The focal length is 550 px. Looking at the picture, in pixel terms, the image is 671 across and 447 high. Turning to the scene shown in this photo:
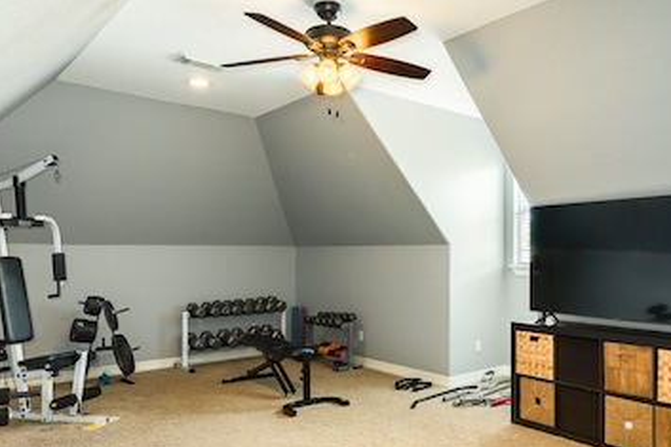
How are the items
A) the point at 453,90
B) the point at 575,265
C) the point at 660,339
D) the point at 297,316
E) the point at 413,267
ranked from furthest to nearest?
the point at 297,316 → the point at 413,267 → the point at 453,90 → the point at 575,265 → the point at 660,339

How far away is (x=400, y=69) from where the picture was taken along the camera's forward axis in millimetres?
3350

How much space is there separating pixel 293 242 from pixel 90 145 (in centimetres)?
305

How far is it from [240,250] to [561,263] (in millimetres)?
4589

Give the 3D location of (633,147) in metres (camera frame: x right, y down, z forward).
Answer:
(1.99, -0.50, 3.52)

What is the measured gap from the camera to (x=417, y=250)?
604cm

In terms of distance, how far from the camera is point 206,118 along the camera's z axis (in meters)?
5.94

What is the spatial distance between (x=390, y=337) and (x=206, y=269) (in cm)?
262

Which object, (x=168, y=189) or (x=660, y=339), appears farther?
(x=168, y=189)

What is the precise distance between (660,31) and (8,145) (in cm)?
543

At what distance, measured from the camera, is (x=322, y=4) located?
10.8 ft

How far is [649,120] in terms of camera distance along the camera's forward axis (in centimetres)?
332

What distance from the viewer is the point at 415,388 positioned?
215 inches

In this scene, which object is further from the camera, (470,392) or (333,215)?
(333,215)

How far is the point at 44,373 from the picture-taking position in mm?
4730

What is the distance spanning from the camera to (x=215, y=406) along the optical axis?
5.17m

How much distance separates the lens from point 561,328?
408 cm

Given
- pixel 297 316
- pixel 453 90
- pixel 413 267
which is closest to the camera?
pixel 453 90

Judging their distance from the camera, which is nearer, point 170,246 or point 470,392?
point 470,392

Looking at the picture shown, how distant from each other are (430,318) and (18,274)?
152 inches

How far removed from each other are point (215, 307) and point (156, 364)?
95 centimetres

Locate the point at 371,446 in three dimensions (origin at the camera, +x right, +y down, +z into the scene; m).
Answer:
(0.27, 1.61, 3.91)

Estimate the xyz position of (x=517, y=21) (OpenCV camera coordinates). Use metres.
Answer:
(1.15, -1.25, 3.42)
